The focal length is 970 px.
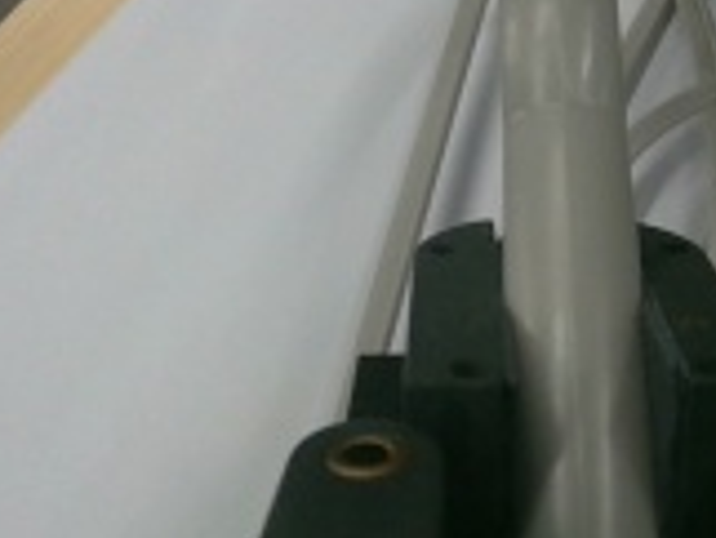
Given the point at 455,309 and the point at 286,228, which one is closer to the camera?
the point at 455,309

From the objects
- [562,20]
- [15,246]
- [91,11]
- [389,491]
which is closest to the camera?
[389,491]

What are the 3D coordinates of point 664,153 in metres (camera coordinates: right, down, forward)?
(0.101, -0.038, 0.307)

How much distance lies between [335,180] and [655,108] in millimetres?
116

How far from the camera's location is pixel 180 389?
12.74 inches

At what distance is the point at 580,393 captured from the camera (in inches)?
3.44

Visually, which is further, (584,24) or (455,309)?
(584,24)

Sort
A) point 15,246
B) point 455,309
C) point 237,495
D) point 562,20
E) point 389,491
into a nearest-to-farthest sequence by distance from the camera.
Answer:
point 389,491 → point 455,309 → point 562,20 → point 237,495 → point 15,246

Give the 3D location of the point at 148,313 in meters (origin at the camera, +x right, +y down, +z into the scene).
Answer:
(-0.071, 0.015, 0.347)

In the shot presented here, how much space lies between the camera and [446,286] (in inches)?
3.89

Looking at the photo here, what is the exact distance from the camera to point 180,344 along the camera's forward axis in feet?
1.09

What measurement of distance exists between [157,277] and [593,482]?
287 millimetres

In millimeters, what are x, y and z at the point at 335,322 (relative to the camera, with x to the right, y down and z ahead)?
(-6, 17, 317)

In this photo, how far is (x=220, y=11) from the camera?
43.1 cm

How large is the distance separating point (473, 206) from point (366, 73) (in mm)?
86

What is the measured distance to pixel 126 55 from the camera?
435 millimetres

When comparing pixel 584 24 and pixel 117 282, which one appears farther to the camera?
pixel 117 282

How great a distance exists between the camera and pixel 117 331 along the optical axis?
13.64 inches

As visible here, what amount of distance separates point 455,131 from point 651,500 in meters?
0.27

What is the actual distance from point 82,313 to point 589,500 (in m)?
0.30

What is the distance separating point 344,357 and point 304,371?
1.4 centimetres

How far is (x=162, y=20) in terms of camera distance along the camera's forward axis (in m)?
0.44

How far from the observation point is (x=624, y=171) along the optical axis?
108mm
